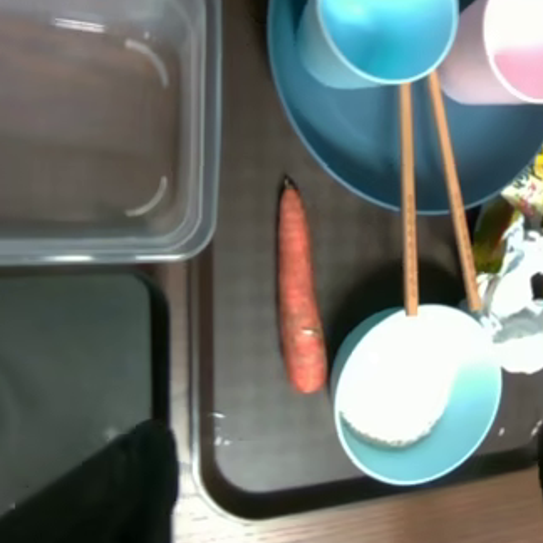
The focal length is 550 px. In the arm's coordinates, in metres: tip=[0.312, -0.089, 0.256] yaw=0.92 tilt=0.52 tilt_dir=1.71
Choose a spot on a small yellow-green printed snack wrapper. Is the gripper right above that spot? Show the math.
Small yellow-green printed snack wrapper: pixel (530, 191)
Going straight down, the gripper lands at: (195, 269)
Offset right in the image ~ 0.241 m
Offset up in the image ~ 0.050 m
Image right, in the arm's axes = (cos(yaw), sin(yaw)) = (cos(0.92), sin(0.92)) = (0.606, 0.796)
Image up, in the arm's axes = (-sin(yaw), cos(yaw)) = (-0.796, 0.606)
Move = offset right * image right + offset up * image up = 0.241 * (0.606, 0.796) + 0.050 * (-0.796, 0.606) = (0.106, 0.222) m
Target = tip + move = (0.312, -0.089) + (0.106, 0.222) = (0.418, 0.133) m
Distance to move = sqrt(0.106**2 + 0.222**2) = 0.246 m
Lined up (within 0.02 m)? 0.246 >= 0.02, so no
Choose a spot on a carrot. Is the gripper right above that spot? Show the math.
Carrot: pixel (300, 317)
Going straight down, the gripper lands at: (195, 269)
Offset right in the image ~ 0.061 m
Offset up in the image ~ -0.031 m
Image right, in the arm's axes = (cos(yaw), sin(yaw)) = (cos(0.92), sin(0.92)) = (0.606, 0.796)
Image up, in the arm's axes = (-sin(yaw), cos(yaw)) = (-0.796, 0.606)
Move = offset right * image right + offset up * image up = 0.061 * (0.606, 0.796) + (-0.031) * (-0.796, 0.606) = (0.062, 0.030) m
Target = tip + move = (0.312, -0.089) + (0.062, 0.030) = (0.374, -0.059) m
Distance to move = sqrt(0.062**2 + 0.030**2) = 0.069 m
Lined up (within 0.02 m)? 0.069 >= 0.02, so no
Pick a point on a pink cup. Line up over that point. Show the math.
Pink cup: pixel (523, 51)
Going straight down, the gripper lands at: (195, 269)
Offset right in the image ~ 0.194 m
Offset up in the image ~ 0.136 m
Image right, in the arm's axes = (cos(yaw), sin(yaw)) = (cos(0.92), sin(0.92)) = (0.606, 0.796)
Image up, in the arm's axes = (-sin(yaw), cos(yaw)) = (-0.796, 0.606)
Move = offset right * image right + offset up * image up = 0.194 * (0.606, 0.796) + 0.136 * (-0.796, 0.606) = (0.009, 0.237) m
Target = tip + move = (0.312, -0.089) + (0.009, 0.237) = (0.321, 0.148) m
Distance to move = sqrt(0.009**2 + 0.237**2) = 0.237 m
Already lined up (within 0.02 m)? 0.237 >= 0.02, so no
